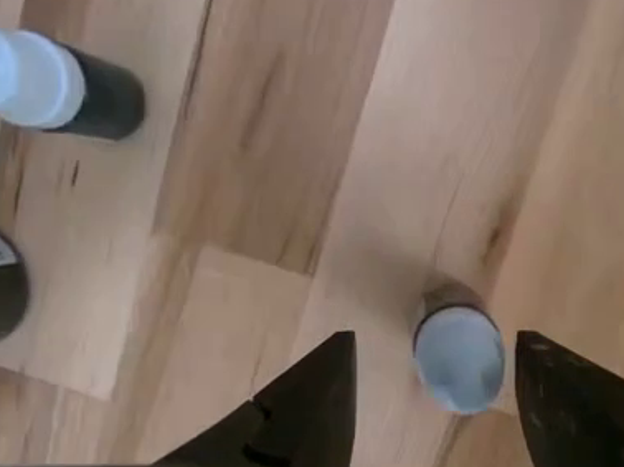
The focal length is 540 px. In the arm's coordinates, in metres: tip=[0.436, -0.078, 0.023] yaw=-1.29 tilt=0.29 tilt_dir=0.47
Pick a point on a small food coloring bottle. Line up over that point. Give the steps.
Small food coloring bottle: at (456, 355)
Spot straight below the gripper: (438, 351)
Offset right in the image ≈ 0.003 m
Offset up in the image ≈ 0.001 m
Image right, in the arm's axes = (cos(yaw), sin(yaw)) = (cos(-1.29), sin(-1.29)) = (0.277, -0.961)
Image up, in the arm's axes = (-sin(yaw), cos(yaw)) = (0.961, 0.277)
Move = offset right × image right + offset up × image up = 0.003 × (0.277, -0.961) + 0.001 × (0.961, 0.277) = (0.002, -0.003) m
Goal = tip + move = (0.436, -0.078) + (0.002, -0.003) = (0.438, -0.081) m
Length of the move = √(0.002² + (-0.003)²) = 0.004 m
Lined up to begin with (within 0.02 m)? 0.004 < 0.02, so yes
